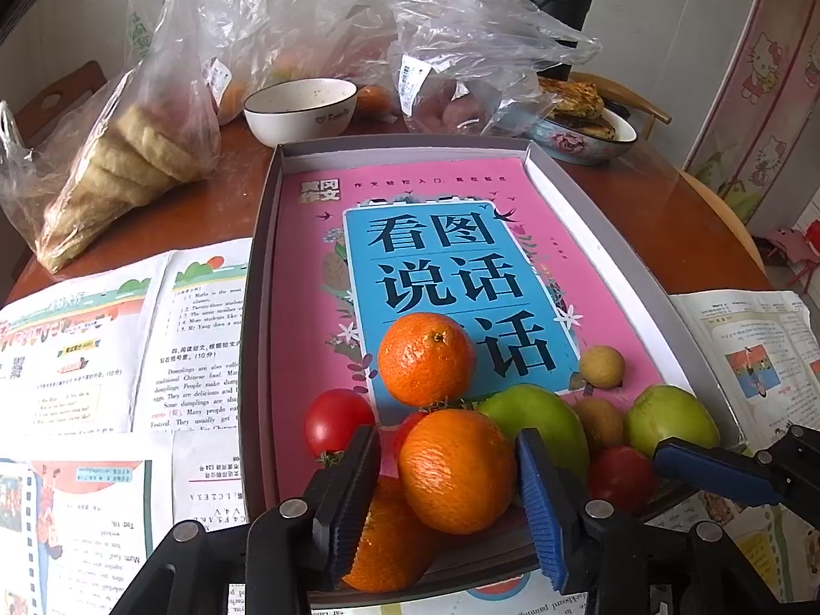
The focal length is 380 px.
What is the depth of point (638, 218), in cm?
33.8
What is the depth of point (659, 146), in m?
1.213
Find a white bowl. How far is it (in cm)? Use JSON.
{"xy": [280, 124], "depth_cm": 26.4}
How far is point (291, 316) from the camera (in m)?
0.191
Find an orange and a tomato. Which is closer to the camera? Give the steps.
Orange: at (457, 466), depth ≈ 9.8 cm
Tomato: at (337, 411), depth ≈ 13.8 cm
Compare the depths: 9.8 < 13.8
Closer to the camera: orange
